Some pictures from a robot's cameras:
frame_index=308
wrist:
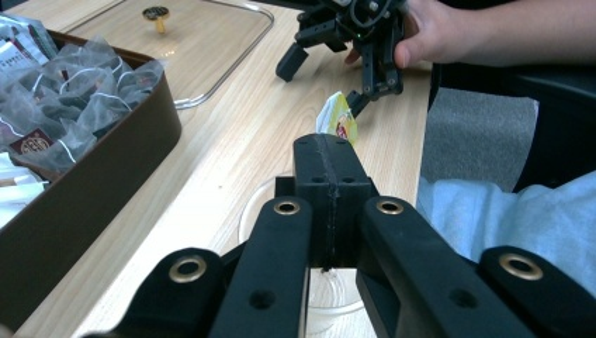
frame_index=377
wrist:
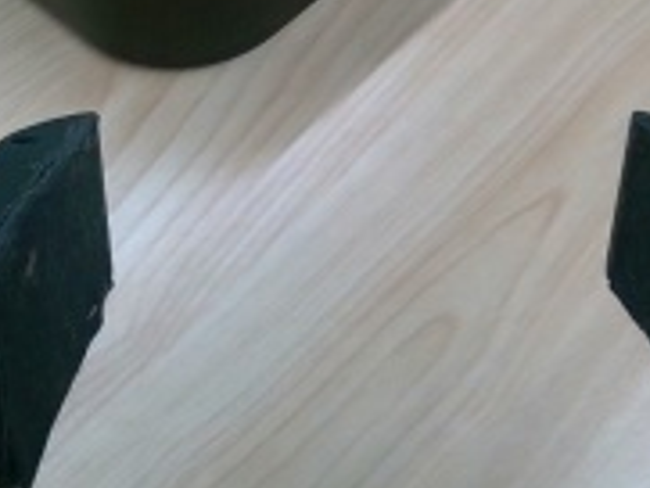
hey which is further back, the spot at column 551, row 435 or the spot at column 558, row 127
the spot at column 558, row 127
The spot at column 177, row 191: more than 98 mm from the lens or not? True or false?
true
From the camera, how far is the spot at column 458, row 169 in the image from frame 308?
1097 mm
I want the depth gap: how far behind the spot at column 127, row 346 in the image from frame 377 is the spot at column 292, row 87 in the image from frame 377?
36 mm
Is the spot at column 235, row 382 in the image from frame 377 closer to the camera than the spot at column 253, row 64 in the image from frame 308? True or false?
true
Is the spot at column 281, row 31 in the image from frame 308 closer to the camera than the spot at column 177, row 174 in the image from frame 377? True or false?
false
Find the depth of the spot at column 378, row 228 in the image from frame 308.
71 mm
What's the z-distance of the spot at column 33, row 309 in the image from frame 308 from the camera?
192 mm
